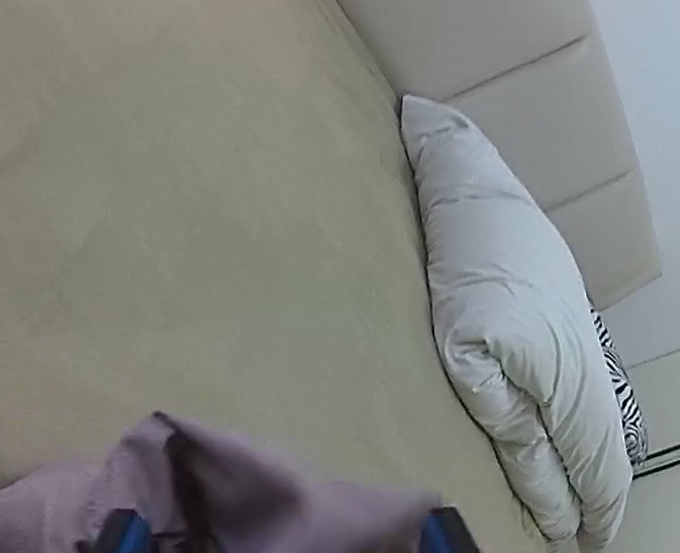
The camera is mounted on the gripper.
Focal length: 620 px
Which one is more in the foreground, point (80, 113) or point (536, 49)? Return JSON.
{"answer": "point (80, 113)"}

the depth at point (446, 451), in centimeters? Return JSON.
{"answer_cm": 79.2}

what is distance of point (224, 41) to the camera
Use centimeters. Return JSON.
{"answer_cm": 59.6}

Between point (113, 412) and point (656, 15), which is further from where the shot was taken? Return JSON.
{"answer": "point (656, 15)"}

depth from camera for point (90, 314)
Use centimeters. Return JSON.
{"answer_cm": 27.0}

